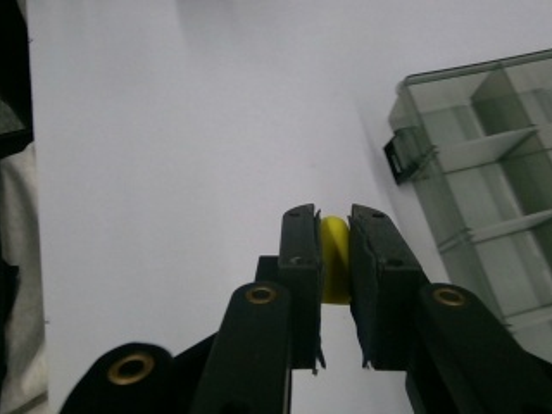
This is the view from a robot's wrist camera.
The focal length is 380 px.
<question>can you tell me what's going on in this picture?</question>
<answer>a black gripper is holding a small yellow object above a white surface, with a clear compartment box off to the side.</answer>
<question>For this image, determine the depth of point <164, 52>. Answer in inches. Tell me briefly.</question>
<answer>The camera is separated from point <164, 52> by 10.9 inches.</answer>
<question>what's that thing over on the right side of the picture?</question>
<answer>it's a see-through plastic box split into compartments.</answer>
<question>In this picture, how far from the camera is the box at <533, 199>, in inches? Use a full sentence.</question>
<answer>The box at <533, 199> appears at a camera distance of 8.5 inches.</answer>
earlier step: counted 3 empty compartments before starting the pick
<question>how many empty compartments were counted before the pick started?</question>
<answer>3 compartments</answer>
<question>how far past point <45, 259> is point <40, 97>, depth-wise
Answer in inches. Use a full sentence.</question>
<answer>The depth of point <40, 97> minus the depth of point <45, 259> comes out to 1.5 inches.</answer>
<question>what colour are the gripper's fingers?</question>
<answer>black</answer>
